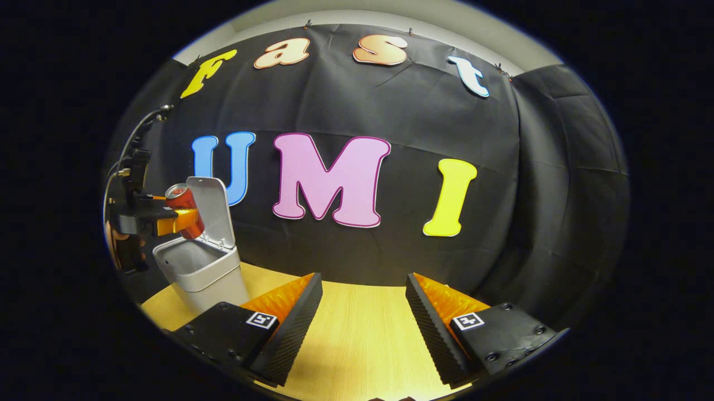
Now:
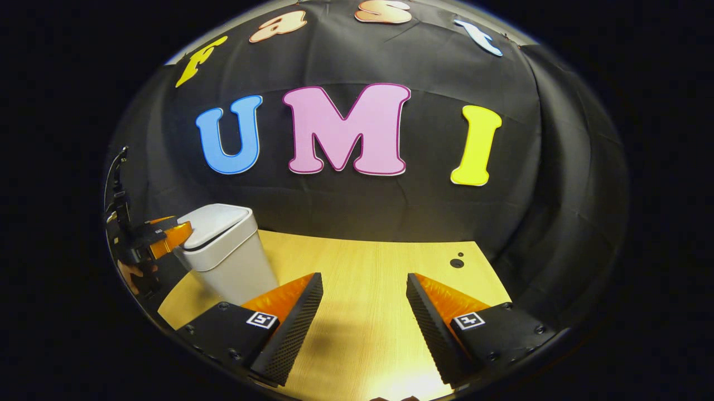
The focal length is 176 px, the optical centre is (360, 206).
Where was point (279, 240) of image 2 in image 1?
[259, 275]
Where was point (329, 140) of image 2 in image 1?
[312, 190]
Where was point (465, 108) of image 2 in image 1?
[441, 162]
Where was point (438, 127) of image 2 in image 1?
[414, 182]
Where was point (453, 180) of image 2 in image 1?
[425, 232]
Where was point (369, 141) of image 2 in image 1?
[348, 195]
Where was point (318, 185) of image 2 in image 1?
[298, 230]
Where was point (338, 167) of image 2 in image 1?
[318, 216]
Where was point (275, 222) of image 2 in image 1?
[256, 258]
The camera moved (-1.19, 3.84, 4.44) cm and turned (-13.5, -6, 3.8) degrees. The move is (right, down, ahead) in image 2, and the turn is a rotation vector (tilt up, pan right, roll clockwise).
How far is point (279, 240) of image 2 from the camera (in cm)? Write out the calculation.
Same point in image 1: (259, 275)
Lens distortion: too large to triangulate
Depth by eye ~ 64.4 cm
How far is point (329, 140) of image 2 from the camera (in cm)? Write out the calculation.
Same point in image 1: (312, 190)
Lens distortion: too large to triangulate
Depth by eye ~ 42.9 cm
